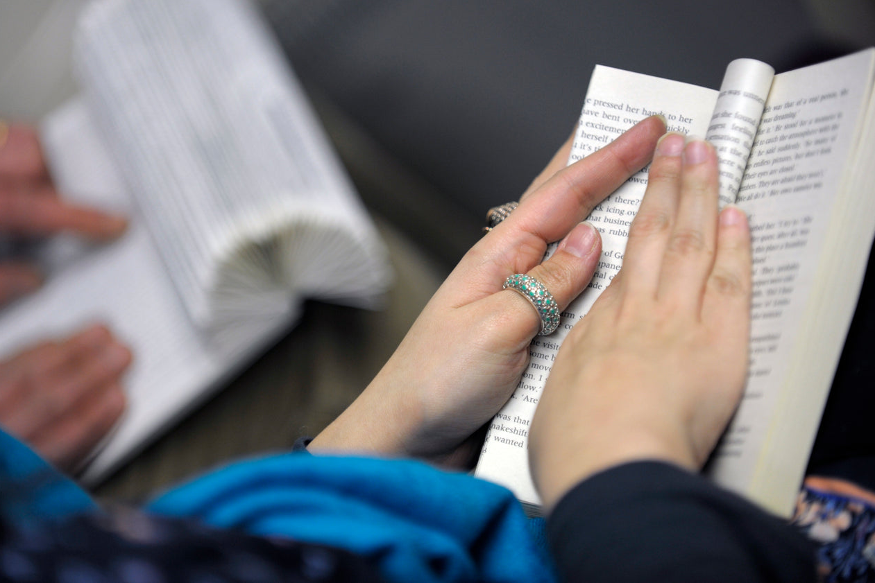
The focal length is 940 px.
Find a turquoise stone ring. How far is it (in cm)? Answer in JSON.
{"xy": [536, 299], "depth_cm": 31.5}
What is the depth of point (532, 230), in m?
0.333
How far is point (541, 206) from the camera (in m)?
0.328
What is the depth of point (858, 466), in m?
0.304
